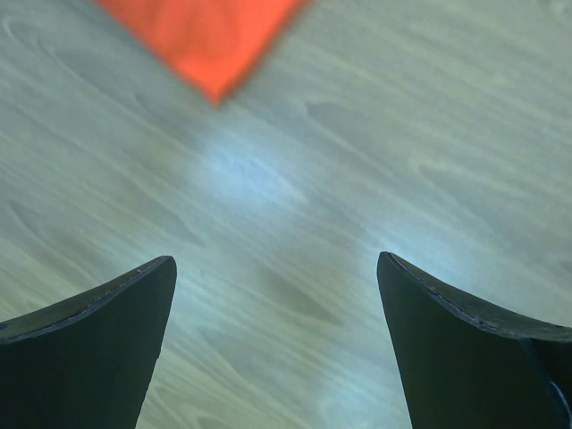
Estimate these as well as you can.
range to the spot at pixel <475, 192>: 283 millimeters
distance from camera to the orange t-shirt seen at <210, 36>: 304 millimeters
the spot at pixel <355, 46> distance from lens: 300 millimeters
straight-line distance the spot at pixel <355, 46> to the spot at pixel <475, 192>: 158 millimeters
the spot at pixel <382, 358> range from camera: 285 millimeters
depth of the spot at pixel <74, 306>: 91 millimeters
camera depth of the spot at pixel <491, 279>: 279 millimeters
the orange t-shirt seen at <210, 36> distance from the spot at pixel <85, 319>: 286 millimeters
